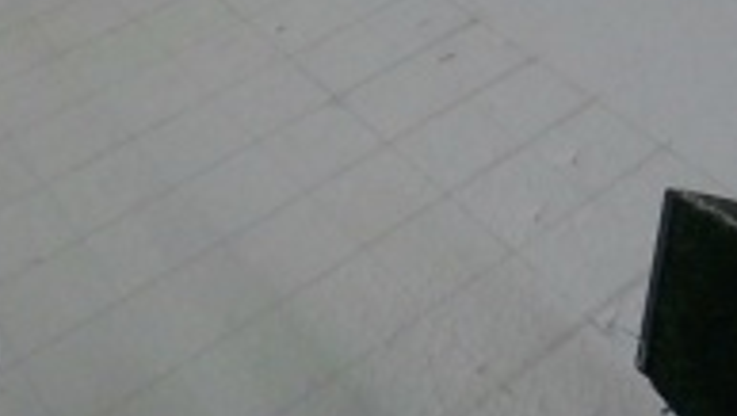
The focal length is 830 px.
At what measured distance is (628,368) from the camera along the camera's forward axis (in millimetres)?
164

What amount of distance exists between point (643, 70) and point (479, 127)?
4.6 cm

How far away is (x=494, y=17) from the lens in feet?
0.747

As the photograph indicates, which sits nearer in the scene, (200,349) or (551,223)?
(200,349)

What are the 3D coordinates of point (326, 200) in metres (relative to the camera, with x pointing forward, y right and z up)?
(0.185, -0.010, 0.002)

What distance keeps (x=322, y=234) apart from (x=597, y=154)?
6.6 centimetres

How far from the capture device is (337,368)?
0.159 m

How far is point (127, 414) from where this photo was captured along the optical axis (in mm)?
150

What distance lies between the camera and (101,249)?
6.82 inches

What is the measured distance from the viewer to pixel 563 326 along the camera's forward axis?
16.9cm

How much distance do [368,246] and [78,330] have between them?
63 millimetres

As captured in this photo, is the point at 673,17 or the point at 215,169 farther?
the point at 673,17

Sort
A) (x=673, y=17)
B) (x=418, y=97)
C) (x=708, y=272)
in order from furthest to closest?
1. (x=673, y=17)
2. (x=418, y=97)
3. (x=708, y=272)

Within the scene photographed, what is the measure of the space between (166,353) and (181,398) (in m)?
0.011

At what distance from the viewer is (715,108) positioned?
0.209 meters

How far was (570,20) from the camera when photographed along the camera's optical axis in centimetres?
22.8

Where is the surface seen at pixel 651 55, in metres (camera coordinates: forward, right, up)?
(0.220, 0.069, 0.038)

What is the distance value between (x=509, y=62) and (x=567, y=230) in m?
0.053

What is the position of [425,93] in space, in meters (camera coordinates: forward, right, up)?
(0.208, 0.013, 0.028)

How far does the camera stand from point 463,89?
0.687 ft

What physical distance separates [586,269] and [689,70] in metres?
0.069

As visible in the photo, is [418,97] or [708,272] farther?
[418,97]

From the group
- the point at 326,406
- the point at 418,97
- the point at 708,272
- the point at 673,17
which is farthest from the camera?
the point at 673,17
